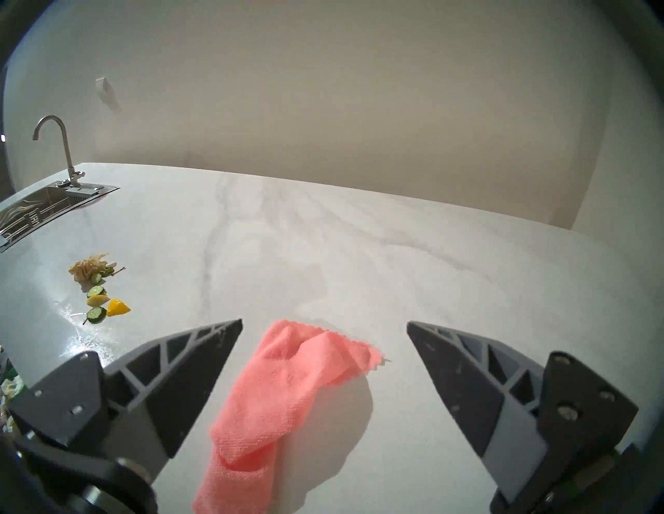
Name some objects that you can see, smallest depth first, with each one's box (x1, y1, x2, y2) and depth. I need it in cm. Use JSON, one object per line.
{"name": "pink cloth", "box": [192, 320, 382, 514], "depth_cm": 22.3}
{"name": "green cucumber slice", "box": [86, 307, 107, 323], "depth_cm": 30.7}
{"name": "yellow lemon slice", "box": [107, 299, 131, 316], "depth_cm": 32.8}
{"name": "yellow lemon slice", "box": [86, 294, 110, 307], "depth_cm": 33.0}
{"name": "brown vegetable scrap", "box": [69, 254, 117, 283], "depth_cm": 36.2}

